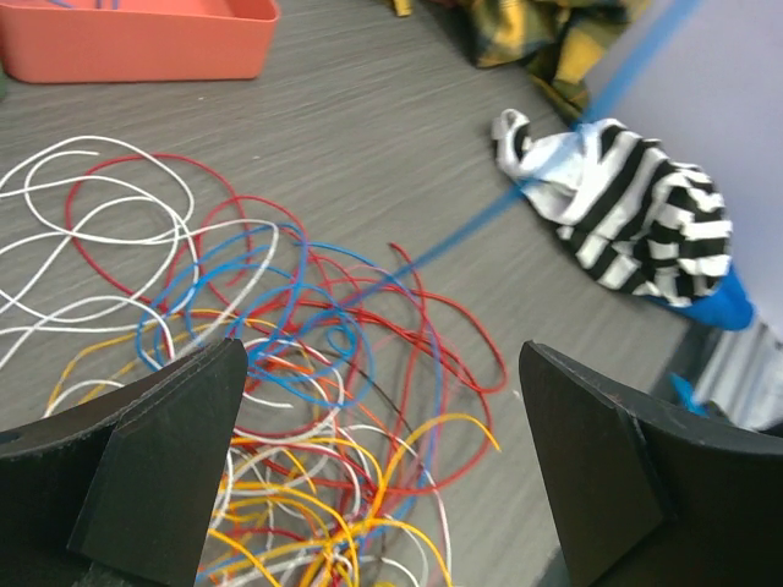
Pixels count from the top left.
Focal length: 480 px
Q1. Ignoring the half of the frame that the part of the orange tray at column 151, row 39 is in, which half remains to look at, left or right?
A1. right

Q2. To centre the striped cloth at column 640, row 219 in the shot, which way should the camera pan, left or right?
A2. right

